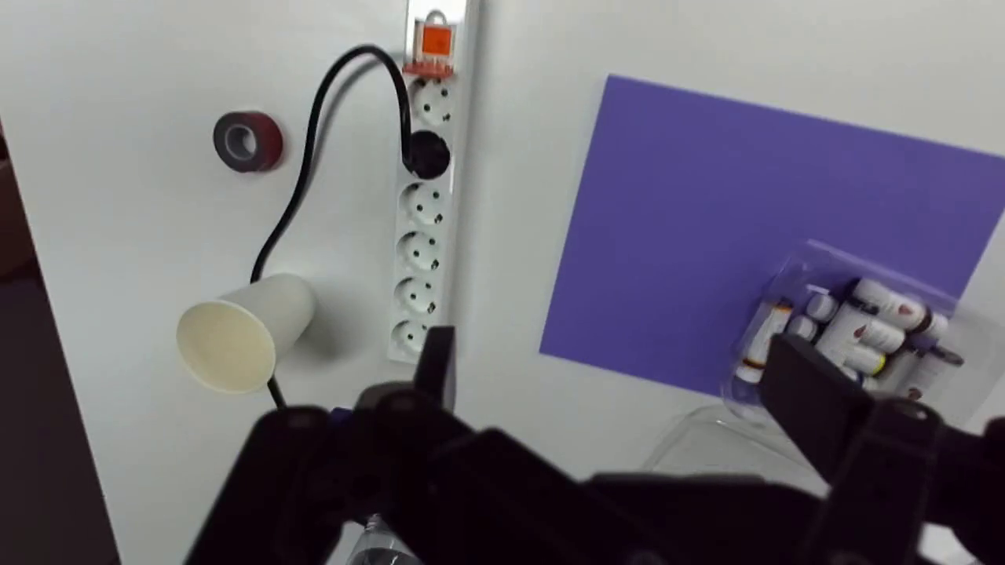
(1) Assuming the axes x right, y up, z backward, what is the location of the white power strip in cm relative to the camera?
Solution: (-6.7, 7.4, -49.2)
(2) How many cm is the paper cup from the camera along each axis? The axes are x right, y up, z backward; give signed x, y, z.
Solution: (-22.2, -3.6, -48.5)
